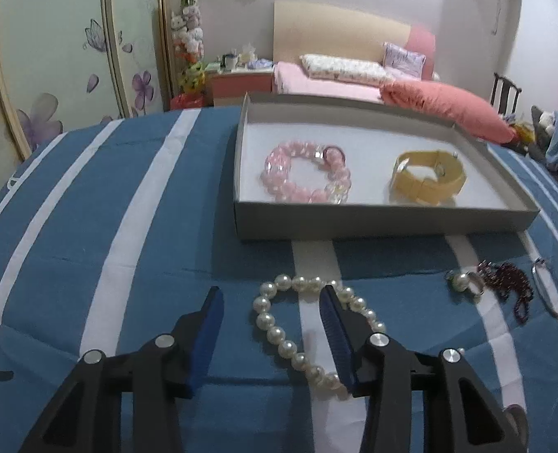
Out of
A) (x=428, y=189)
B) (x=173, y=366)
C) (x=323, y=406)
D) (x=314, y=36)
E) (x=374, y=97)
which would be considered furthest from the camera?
(x=314, y=36)

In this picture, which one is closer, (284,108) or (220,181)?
(220,181)

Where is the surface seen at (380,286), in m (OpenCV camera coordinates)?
(0.064, 0.037, 0.147)

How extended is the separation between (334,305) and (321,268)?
0.184ft

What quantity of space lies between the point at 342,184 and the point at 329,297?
112 millimetres

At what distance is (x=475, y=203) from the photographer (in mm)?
214

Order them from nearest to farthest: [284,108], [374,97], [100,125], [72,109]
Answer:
[284,108]
[100,125]
[72,109]
[374,97]

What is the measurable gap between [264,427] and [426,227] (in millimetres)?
168

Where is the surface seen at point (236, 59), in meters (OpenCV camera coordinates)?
(-0.315, -1.271, 1.593)

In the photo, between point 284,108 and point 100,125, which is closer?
point 284,108

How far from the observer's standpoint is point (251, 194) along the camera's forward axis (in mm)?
195

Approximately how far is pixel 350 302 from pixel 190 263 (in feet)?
0.329

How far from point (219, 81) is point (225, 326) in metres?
1.871

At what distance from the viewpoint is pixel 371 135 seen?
0.289 metres

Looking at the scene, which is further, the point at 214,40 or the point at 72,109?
the point at 214,40

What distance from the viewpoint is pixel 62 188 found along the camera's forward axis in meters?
0.203

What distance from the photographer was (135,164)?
0.752 ft

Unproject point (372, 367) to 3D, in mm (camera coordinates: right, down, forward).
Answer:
(30, 44, 67)

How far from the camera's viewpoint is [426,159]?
219mm

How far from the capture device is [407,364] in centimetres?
6.2

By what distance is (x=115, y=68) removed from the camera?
0.953 meters

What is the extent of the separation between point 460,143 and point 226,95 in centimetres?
174.0

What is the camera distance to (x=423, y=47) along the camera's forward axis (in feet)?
5.124
